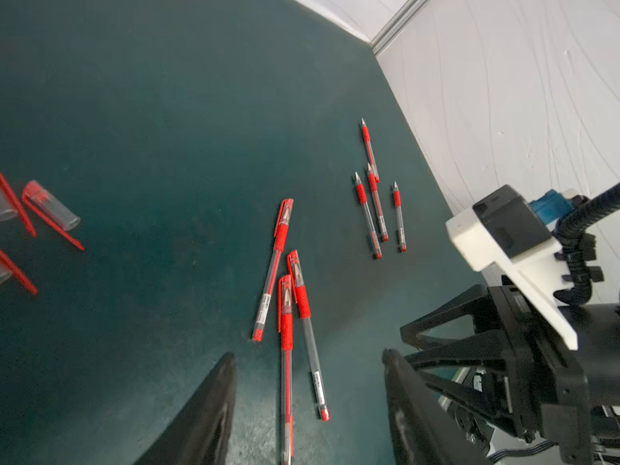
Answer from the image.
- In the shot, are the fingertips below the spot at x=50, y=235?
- Yes.
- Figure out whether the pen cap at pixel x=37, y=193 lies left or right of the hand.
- Left, as far as I can tell.
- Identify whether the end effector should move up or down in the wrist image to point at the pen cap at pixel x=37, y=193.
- In the picture, up.
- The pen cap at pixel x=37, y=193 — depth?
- Depth: 17.5 cm.
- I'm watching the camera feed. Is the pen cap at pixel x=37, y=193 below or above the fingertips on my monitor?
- The pen cap at pixel x=37, y=193 appears above the fingertips in the 2D image.
